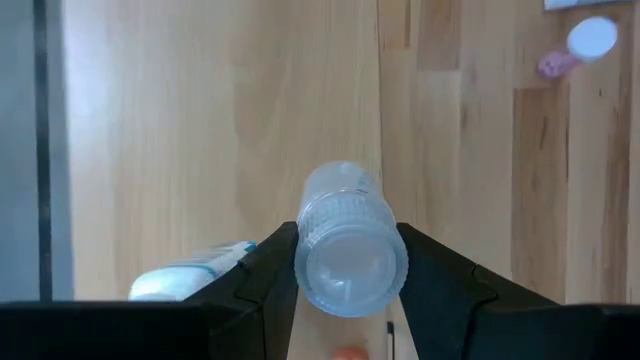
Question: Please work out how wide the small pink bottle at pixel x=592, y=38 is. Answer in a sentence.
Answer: To grasp the small pink bottle at pixel x=592, y=38, the gripper must open about 2.2 centimetres.

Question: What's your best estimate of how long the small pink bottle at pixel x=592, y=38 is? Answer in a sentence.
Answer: At full length, the small pink bottle at pixel x=592, y=38 measures close to 6.3 centimetres.

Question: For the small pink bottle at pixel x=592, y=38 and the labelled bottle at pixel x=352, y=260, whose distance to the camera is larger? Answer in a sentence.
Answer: Of the small pink bottle at pixel x=592, y=38 and the labelled bottle at pixel x=352, y=260, the one sitting further away is the small pink bottle.

